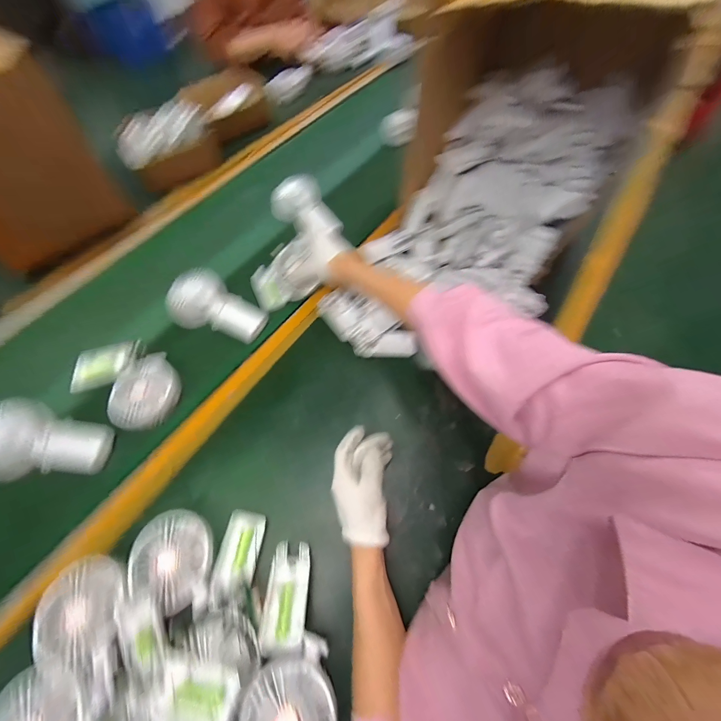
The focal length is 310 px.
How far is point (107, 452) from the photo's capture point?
45.1cm

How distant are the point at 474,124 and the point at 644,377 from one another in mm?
580

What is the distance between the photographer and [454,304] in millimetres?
368

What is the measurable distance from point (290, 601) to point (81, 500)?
0.356 meters

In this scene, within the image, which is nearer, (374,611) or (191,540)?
(374,611)

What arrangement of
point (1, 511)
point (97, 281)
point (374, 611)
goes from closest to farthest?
point (374, 611), point (1, 511), point (97, 281)

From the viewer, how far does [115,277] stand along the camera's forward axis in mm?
706

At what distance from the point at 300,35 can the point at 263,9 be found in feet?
0.570

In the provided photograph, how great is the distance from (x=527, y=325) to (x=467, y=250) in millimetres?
306

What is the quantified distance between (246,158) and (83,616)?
939mm

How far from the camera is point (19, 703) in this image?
0.295 metres

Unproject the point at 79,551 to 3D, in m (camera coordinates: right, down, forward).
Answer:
(-0.326, 0.221, 0.356)

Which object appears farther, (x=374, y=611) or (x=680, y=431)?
(x=374, y=611)

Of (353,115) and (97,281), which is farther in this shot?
(353,115)

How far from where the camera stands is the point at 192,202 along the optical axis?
78.4cm

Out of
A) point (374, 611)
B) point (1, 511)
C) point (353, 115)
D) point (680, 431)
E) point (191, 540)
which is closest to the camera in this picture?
point (680, 431)

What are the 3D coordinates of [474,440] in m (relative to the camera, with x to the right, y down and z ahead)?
(0.167, 0.118, 0.452)

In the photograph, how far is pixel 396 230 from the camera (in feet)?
2.025

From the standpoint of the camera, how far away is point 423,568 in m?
0.374

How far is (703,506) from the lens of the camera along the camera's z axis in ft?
0.534

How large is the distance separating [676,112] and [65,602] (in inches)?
57.75

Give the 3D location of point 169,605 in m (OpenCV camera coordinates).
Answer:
(-0.206, 0.265, 0.332)

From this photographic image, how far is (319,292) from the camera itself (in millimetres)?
537
